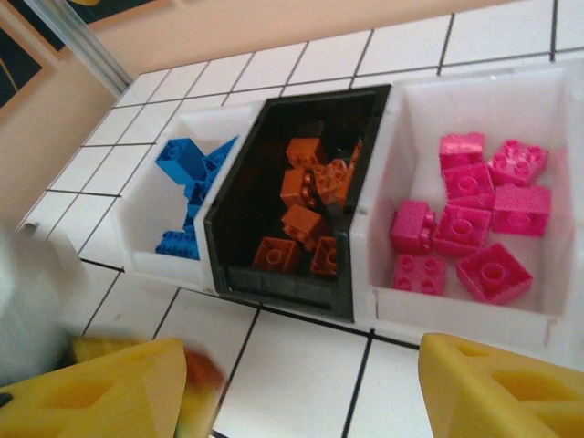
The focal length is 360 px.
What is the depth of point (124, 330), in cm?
36.0
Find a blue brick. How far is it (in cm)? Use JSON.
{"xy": [181, 157], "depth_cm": 35.3}
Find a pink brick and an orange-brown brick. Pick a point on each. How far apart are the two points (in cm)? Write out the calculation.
Pink brick: pixel (491, 274), depth ≈ 22.9 cm
Orange-brown brick: pixel (305, 225), depth ≈ 29.7 cm
Offset in the image plane ≈ 12.0 cm
Depth offset = 29.7 − 22.9 = 6.8 cm
Distance = √(offset in the image plane² + depth offset²) = √(12.0² + 6.8²) = 13.8 cm
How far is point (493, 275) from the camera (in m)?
0.228
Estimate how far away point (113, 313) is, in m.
0.381
